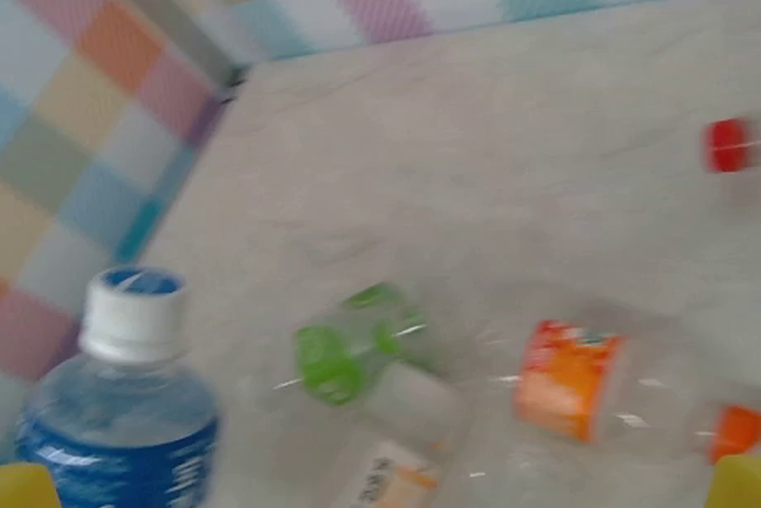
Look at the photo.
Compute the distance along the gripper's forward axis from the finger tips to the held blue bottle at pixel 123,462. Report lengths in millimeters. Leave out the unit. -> 80
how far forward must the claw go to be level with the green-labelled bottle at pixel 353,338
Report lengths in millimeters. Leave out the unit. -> 279
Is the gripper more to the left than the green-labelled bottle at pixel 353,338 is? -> no
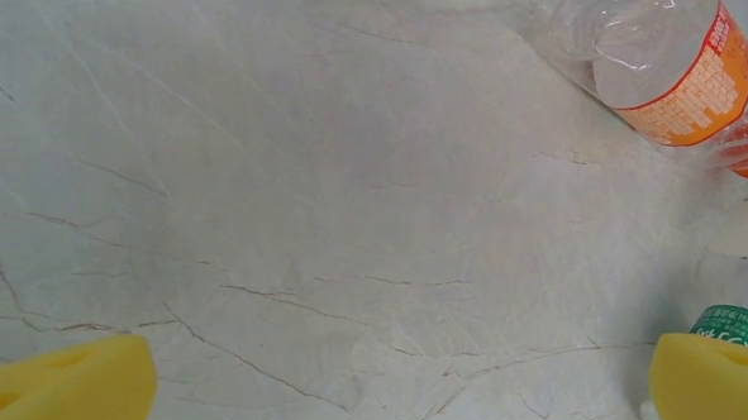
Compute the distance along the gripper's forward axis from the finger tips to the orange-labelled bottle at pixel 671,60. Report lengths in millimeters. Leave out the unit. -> 118
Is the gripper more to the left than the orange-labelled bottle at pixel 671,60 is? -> yes
